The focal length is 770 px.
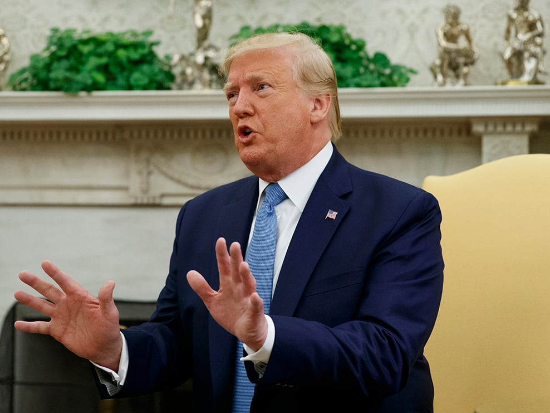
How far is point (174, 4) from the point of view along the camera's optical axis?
143 inches

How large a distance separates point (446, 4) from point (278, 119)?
2.18 metres

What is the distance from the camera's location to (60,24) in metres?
3.66

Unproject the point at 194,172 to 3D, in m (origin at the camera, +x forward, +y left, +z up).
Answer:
(3.54, 0.38, 0.16)

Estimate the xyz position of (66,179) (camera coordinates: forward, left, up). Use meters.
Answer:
(3.62, 0.99, 0.13)

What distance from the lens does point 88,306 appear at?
1.36 metres

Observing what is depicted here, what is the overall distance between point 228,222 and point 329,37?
5.62ft

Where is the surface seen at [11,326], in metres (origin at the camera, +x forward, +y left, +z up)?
(3.59, 1.24, -0.57)

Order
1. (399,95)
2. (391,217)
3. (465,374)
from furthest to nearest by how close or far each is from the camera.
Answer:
(399,95) > (465,374) > (391,217)

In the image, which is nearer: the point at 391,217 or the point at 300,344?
the point at 300,344

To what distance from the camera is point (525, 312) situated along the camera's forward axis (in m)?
1.77

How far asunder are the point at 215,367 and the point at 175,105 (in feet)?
6.44

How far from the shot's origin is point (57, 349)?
3526mm

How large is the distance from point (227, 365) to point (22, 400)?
2.39 meters

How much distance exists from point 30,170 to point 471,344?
8.23ft

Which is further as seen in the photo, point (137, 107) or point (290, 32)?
point (137, 107)

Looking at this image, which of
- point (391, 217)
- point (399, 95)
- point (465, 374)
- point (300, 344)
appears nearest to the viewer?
point (300, 344)

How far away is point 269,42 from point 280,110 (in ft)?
0.53

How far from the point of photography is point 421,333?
1382 mm

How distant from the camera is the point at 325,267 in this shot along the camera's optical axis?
147 centimetres

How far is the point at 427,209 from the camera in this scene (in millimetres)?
1553

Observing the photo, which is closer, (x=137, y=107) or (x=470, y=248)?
(x=470, y=248)

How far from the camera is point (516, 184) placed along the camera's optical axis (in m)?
1.87
